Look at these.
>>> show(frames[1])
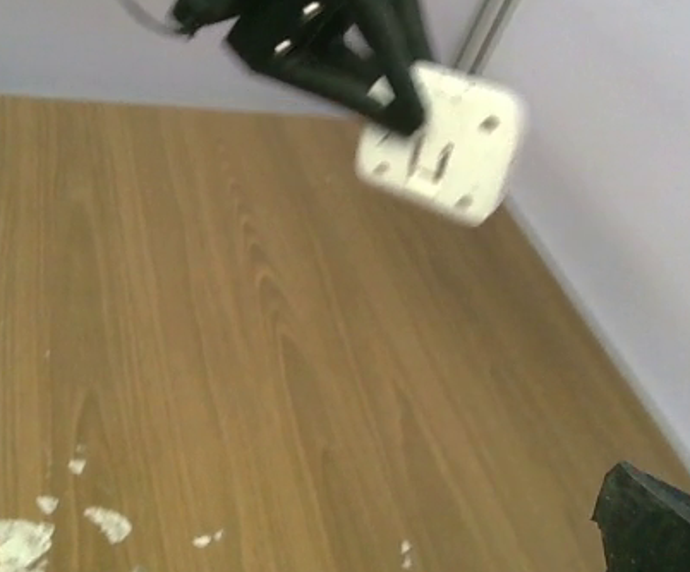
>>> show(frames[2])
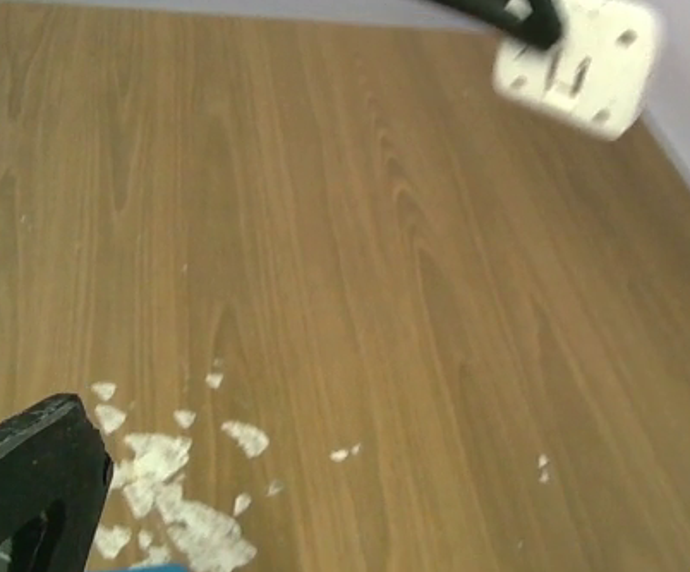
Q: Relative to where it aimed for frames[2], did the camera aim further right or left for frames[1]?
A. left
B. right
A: B
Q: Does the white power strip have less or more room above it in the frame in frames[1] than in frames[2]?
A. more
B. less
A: A
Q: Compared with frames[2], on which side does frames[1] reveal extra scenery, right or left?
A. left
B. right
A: B
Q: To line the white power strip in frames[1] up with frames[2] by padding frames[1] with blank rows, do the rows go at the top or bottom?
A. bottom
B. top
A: A
